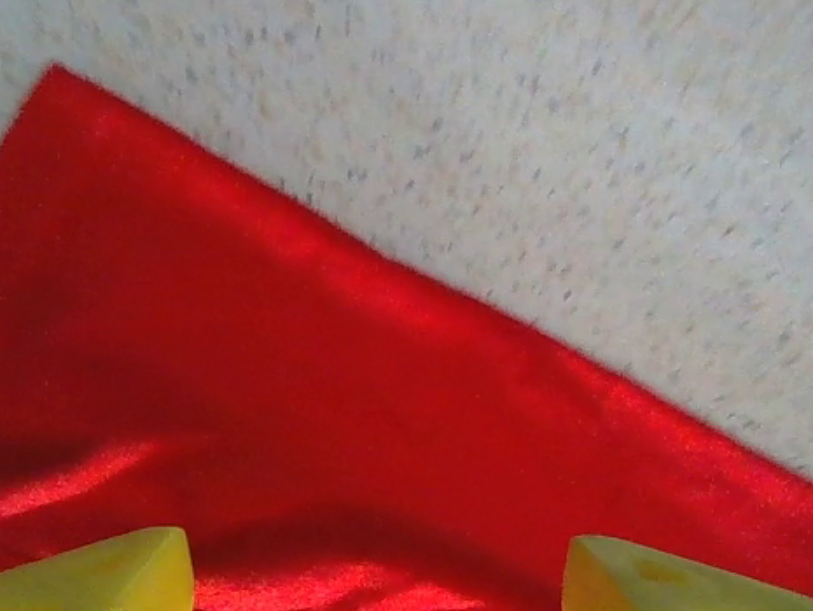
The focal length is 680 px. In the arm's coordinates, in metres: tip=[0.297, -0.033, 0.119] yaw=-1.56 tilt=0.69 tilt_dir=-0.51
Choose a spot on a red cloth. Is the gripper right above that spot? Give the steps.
Red cloth: at (147, 342)
Spot straight below the gripper: (236, 479)
Gap right in the image ≈ -0.026 m
Gap up in the image ≈ 0.037 m
Image right, in the arm's axes = (cos(yaw), sin(yaw)) = (cos(-1.56), sin(-1.56)) = (0.011, -1.000)
Image up, in the arm's axes = (-sin(yaw), cos(yaw)) = (1.000, 0.011)
Move = gap right × image right + gap up × image up = -0.026 × (0.011, -1.000) + 0.037 × (1.000, 0.011) = (0.037, 0.026) m
Target = tip + move = (0.297, -0.033) + (0.037, 0.026) = (0.334, -0.007) m
Length of the move = √(0.037² + 0.026²) = 0.045 m
Lined up (within 0.02 m)? 0.045 ≥ 0.02, so no
